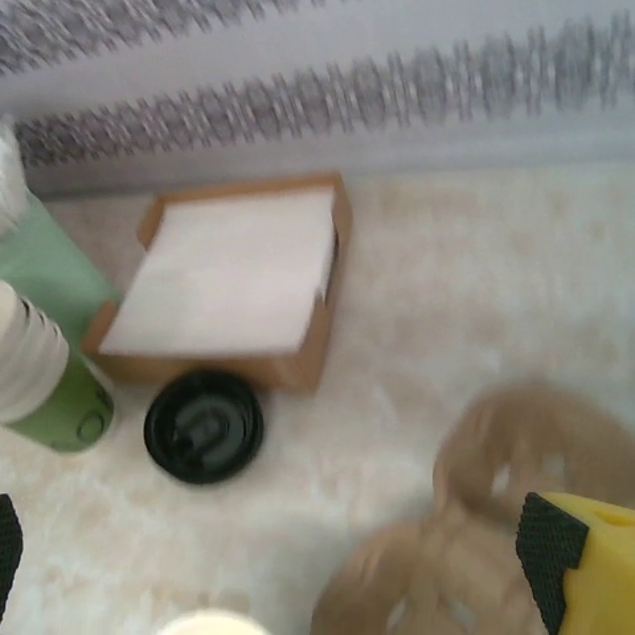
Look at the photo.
After rotating the picture half a turn, is the pale green cup on the left or right of the black plastic lid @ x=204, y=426? right
If you covered the left half of this photo with your hand, would most of the pale green cup still be visible? no
Of right or left, which half of the picture lacks the black plastic lid? right
If the image is covered over from the bottom upward, is the black plastic lid hidden before the pale green cup? yes
